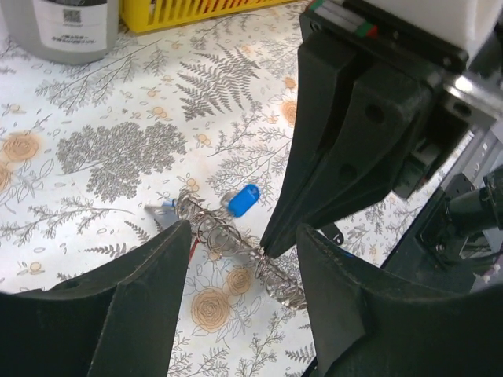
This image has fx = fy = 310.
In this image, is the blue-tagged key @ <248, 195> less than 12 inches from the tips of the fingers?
yes
